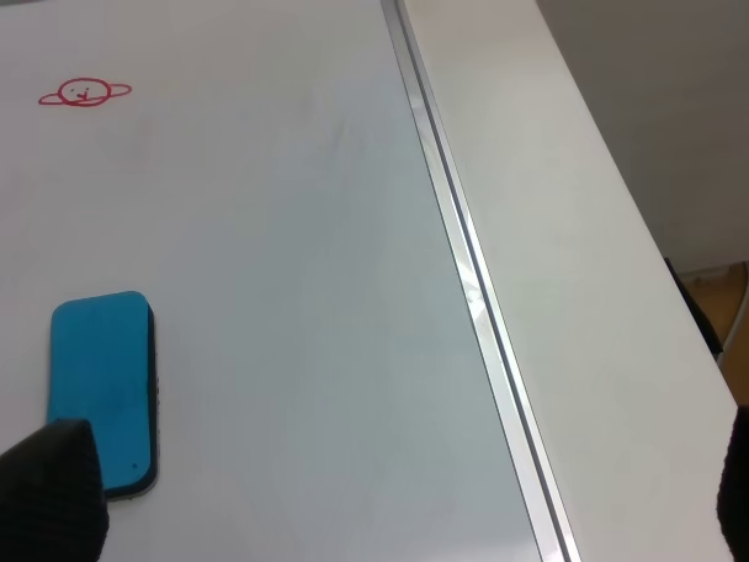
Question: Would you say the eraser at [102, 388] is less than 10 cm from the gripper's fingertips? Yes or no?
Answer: no

